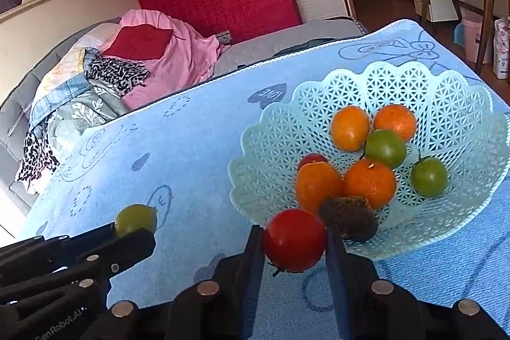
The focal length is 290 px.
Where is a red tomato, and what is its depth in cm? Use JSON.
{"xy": [294, 235], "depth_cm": 11.2}
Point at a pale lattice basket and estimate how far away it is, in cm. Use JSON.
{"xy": [459, 130], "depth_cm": 21.3}
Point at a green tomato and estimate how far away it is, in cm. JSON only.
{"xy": [428, 174], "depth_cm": 18.8}
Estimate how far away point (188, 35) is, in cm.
193.9
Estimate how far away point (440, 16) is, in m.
2.23
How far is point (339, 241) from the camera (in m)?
0.11
